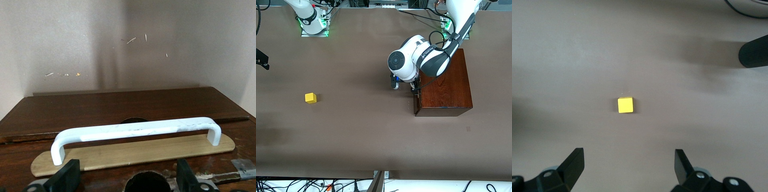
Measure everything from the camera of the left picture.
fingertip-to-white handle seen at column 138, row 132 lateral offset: 10 millimetres to the right
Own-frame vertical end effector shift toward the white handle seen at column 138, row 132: up
